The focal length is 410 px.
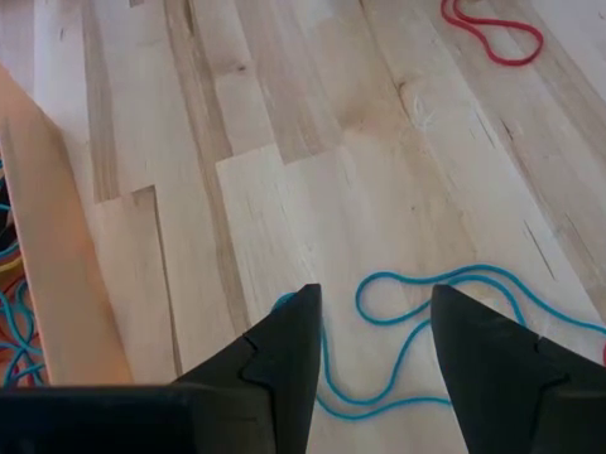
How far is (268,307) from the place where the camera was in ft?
0.772

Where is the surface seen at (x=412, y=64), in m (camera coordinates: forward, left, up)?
(0.278, -0.076, 0.113)

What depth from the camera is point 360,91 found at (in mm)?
279

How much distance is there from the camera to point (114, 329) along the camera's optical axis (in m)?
0.250

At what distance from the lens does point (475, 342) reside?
0.247 ft

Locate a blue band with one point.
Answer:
(421, 327)

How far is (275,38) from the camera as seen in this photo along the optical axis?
0.314m

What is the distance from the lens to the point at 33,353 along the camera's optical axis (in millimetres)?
252

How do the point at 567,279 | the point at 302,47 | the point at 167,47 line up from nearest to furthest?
the point at 567,279
the point at 302,47
the point at 167,47

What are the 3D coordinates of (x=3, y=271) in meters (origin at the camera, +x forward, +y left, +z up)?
(0.271, 0.186, -0.028)

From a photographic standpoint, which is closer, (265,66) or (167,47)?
(265,66)

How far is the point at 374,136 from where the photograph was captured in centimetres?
26.3

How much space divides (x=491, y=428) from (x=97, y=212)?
280 mm

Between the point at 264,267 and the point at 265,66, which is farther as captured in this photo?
the point at 265,66

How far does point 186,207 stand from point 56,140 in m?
0.118

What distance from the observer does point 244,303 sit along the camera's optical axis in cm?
23.9

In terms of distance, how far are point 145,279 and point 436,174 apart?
0.189m

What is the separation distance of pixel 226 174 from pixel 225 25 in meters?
0.137
